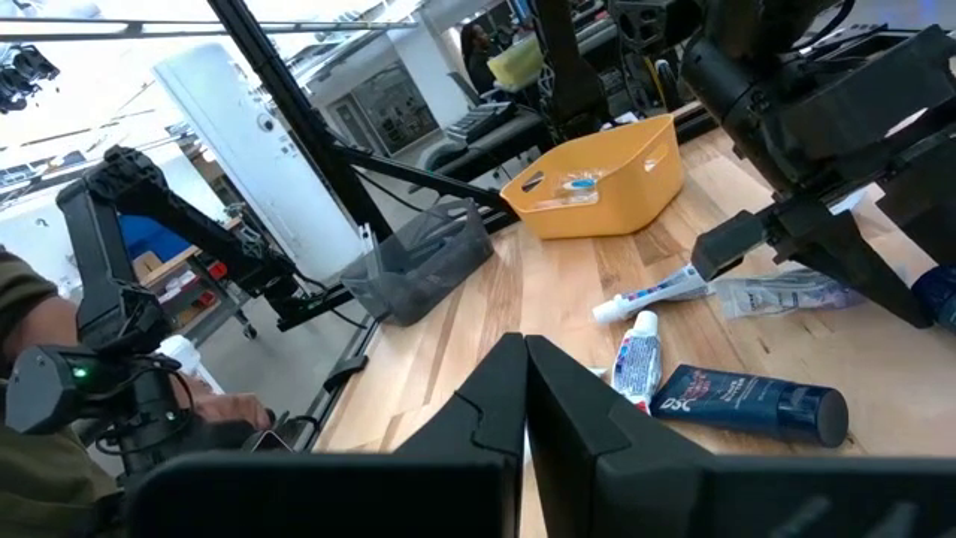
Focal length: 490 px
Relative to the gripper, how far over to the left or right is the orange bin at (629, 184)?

14.2 cm to the right

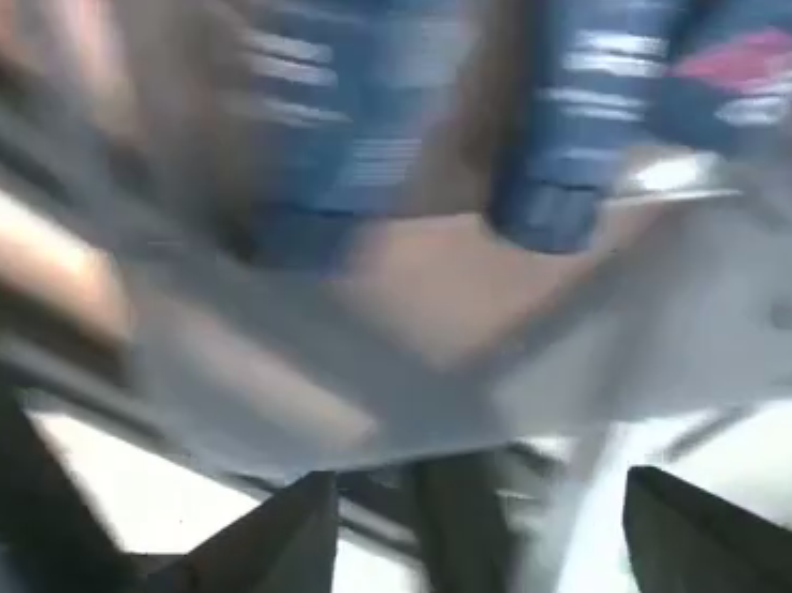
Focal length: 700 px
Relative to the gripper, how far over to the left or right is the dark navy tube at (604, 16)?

2.5 cm to the right

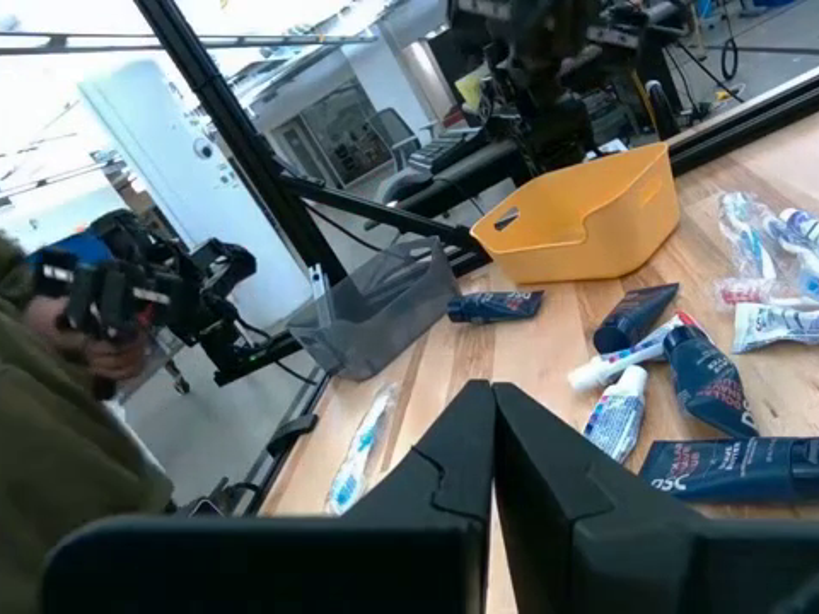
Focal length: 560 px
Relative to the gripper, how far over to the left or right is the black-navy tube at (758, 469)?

13.4 cm to the right

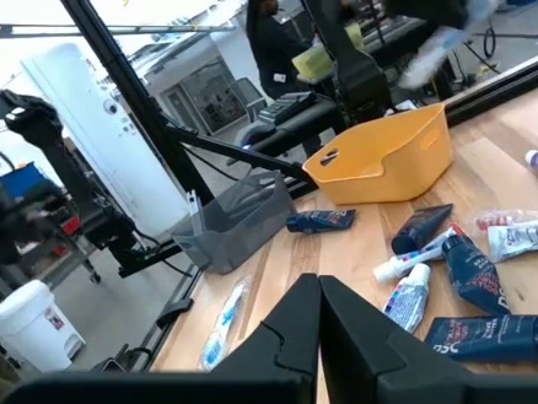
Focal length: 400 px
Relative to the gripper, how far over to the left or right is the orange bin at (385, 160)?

11.8 cm to the right

